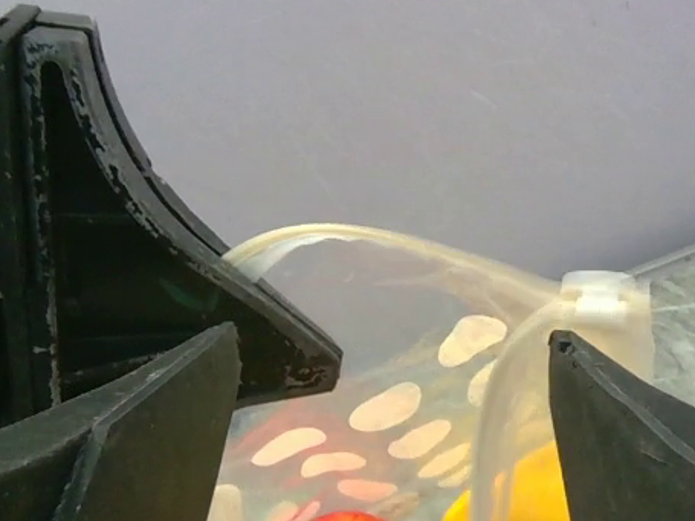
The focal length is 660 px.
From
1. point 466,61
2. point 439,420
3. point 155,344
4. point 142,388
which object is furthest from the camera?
point 466,61

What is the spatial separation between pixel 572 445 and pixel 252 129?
0.392 meters

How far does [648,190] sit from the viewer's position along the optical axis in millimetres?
556

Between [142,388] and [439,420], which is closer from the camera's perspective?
[142,388]

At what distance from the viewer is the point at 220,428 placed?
0.459 ft

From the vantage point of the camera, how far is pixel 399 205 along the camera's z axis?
520 mm

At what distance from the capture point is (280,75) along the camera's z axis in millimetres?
463

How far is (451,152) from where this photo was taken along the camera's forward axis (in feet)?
1.670

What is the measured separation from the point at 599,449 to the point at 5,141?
0.119 m

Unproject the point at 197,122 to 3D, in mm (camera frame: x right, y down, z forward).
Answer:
(-101, -94, 468)

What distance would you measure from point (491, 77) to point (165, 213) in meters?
0.376

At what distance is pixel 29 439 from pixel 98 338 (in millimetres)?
83

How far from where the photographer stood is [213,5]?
436mm

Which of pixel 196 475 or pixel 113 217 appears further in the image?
pixel 113 217

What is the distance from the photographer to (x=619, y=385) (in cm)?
10.3

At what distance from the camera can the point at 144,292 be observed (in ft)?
0.548

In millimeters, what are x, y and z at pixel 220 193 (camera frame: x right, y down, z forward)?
(-90, -49, 492)

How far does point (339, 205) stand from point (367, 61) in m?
0.109

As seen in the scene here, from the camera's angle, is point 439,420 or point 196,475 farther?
point 439,420

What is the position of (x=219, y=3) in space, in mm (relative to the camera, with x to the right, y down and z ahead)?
(-82, -166, 437)

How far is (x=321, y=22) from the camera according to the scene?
0.452 meters

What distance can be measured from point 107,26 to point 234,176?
0.124m

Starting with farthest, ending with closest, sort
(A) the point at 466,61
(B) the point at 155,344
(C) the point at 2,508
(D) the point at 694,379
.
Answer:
(A) the point at 466,61, (D) the point at 694,379, (B) the point at 155,344, (C) the point at 2,508
